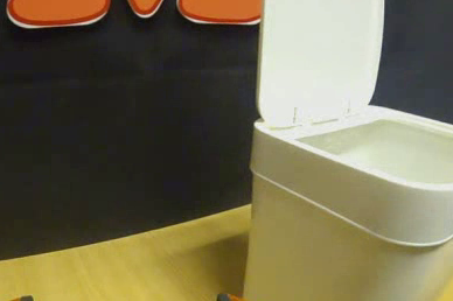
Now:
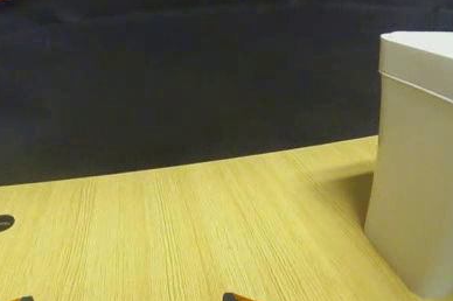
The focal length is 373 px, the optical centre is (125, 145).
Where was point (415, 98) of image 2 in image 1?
[308, 205]
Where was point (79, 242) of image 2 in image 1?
out of view
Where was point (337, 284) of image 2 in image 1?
out of view
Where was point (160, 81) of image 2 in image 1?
out of view
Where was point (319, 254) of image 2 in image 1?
out of view
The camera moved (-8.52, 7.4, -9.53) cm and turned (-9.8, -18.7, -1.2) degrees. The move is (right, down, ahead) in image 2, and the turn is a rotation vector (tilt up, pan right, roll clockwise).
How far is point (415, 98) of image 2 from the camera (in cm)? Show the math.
Match in image 1: (308, 205)
Lens distortion: too large to triangulate
Depth ≈ 31.0 cm
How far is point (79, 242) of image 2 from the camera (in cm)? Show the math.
Match in image 1: out of view, so can't triangulate
Depth ≈ 55.1 cm
